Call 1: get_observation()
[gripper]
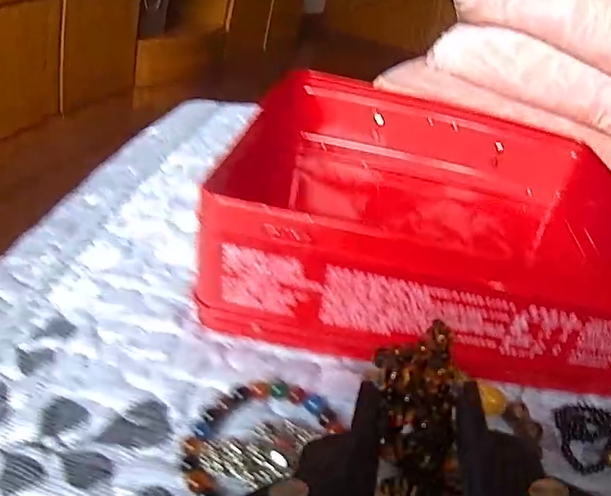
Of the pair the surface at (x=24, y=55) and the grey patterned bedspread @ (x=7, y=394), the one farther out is the surface at (x=24, y=55).
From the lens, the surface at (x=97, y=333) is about 21.6 centimetres away.
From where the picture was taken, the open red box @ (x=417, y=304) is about 20.3 centimetres away.
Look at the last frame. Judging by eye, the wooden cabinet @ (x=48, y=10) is 130.7 centimetres from the camera.
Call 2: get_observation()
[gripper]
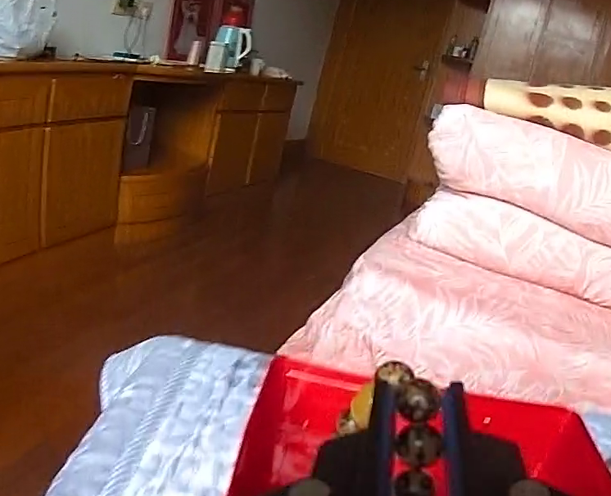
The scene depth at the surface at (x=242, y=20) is 293.9 centimetres.
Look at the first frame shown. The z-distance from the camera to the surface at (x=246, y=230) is 19.8 centimetres.
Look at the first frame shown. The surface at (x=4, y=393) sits 17.8 centimetres from the camera.
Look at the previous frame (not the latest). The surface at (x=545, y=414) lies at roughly 20.5 centimetres from the camera.
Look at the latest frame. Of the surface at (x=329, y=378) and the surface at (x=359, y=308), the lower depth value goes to the surface at (x=329, y=378).
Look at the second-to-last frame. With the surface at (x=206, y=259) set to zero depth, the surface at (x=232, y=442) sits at -3.7 centimetres.
